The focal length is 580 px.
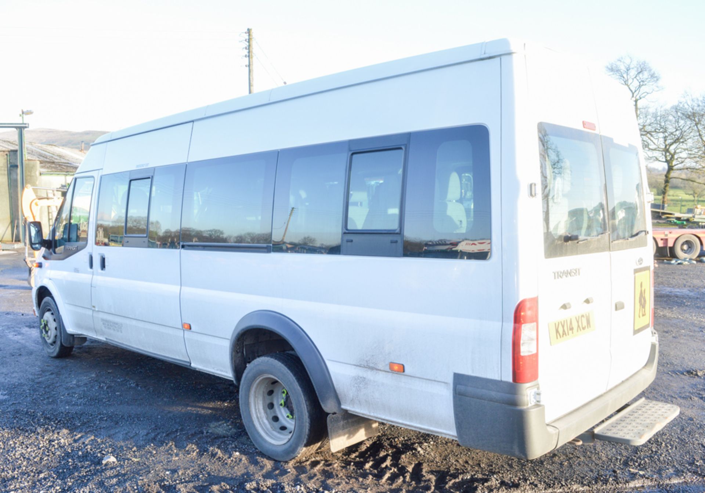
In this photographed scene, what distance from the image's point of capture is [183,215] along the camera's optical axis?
17.3 feet

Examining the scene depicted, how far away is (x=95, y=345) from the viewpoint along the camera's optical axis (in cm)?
831

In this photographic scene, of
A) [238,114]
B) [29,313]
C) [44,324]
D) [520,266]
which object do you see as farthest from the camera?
[29,313]

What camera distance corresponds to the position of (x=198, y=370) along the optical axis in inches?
209

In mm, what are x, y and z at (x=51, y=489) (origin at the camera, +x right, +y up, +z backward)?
(-2012, -1624, -3883)

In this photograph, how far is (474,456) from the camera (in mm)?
4348

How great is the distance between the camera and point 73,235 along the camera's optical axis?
683cm

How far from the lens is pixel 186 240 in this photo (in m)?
5.21

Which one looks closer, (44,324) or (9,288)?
(44,324)

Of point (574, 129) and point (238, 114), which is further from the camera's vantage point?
point (238, 114)

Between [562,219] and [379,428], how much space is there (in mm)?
2497

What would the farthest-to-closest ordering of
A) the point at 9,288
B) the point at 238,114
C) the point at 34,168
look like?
the point at 34,168 > the point at 9,288 > the point at 238,114

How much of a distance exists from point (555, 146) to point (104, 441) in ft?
13.4

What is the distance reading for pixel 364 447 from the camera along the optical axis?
4.57 m

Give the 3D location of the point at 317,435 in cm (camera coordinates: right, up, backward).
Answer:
(-25, -134, -412)

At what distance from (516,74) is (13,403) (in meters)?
5.50

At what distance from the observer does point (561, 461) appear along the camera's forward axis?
13.8ft

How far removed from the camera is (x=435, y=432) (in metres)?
3.42

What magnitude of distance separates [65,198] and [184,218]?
8.74 feet

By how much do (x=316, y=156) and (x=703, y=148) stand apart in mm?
39555

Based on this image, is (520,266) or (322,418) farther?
(322,418)

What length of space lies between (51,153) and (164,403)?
137 feet

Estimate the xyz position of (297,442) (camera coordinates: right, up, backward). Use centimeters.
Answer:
(-39, -139, -414)
